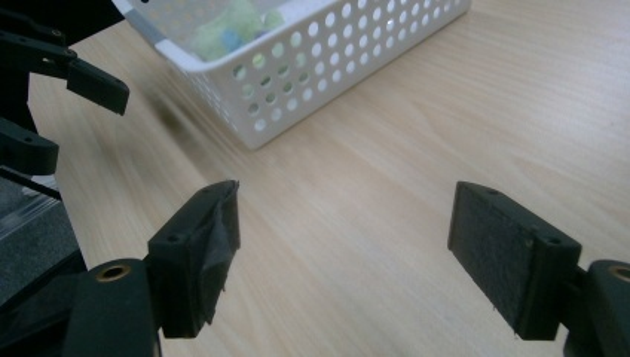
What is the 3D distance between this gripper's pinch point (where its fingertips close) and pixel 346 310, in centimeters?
8.8

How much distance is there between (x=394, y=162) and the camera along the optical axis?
0.23 meters

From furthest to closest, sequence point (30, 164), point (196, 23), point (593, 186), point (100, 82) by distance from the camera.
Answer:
1. point (196, 23)
2. point (100, 82)
3. point (593, 186)
4. point (30, 164)

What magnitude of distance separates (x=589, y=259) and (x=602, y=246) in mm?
12

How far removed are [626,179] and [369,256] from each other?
0.510 ft

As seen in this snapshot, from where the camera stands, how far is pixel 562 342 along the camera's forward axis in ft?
0.45

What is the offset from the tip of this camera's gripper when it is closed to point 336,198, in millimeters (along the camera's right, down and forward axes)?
(6, 7, 104)

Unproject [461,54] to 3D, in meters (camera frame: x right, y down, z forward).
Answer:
(0.129, -0.109, 0.283)

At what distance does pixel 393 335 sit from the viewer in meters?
0.16

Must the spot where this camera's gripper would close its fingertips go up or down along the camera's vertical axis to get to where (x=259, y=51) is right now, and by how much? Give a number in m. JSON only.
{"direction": "up", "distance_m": 0.085}

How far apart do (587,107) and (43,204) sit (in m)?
1.56

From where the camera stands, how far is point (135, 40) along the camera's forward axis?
1.387ft

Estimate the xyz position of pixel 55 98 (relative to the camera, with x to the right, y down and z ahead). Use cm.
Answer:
(-29.9, -9.2, 37.0)

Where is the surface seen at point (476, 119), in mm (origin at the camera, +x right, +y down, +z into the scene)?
(117, -42, 233)

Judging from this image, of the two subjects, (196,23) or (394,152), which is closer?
(394,152)

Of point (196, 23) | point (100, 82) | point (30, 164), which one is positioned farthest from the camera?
point (196, 23)

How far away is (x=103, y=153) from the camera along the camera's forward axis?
29.2 cm

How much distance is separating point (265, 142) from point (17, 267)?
127.4cm

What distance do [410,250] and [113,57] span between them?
42.6 cm

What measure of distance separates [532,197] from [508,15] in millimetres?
208

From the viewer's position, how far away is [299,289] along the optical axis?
0.604 ft

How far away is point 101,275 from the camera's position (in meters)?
0.06

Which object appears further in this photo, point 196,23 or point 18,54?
point 196,23

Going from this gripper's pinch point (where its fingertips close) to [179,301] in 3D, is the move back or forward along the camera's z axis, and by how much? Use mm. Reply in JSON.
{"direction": "back", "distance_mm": 45}

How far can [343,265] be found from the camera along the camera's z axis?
0.19 meters

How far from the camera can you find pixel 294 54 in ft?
0.72
